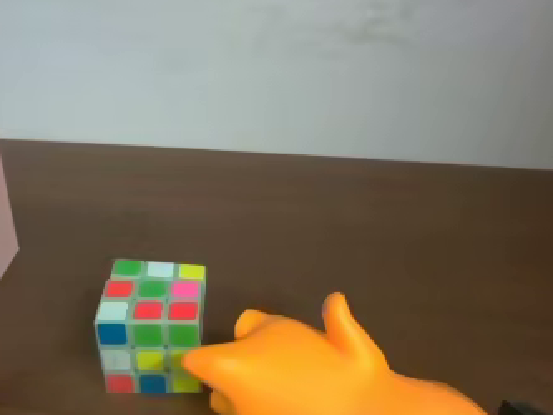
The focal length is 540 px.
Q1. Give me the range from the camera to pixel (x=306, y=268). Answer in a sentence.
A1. Pixel (x=306, y=268) is at a depth of 17.1 inches.

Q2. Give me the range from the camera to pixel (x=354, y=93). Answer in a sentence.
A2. Pixel (x=354, y=93) is at a depth of 23.8 inches.

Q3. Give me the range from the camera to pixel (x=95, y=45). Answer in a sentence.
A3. Pixel (x=95, y=45) is at a depth of 22.3 inches.

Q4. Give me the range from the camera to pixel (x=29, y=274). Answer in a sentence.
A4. Pixel (x=29, y=274) is at a depth of 15.3 inches.

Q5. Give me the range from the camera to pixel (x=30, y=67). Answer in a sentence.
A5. Pixel (x=30, y=67) is at a depth of 22.6 inches.

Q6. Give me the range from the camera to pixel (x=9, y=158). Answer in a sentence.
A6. Pixel (x=9, y=158) is at a depth of 21.9 inches.

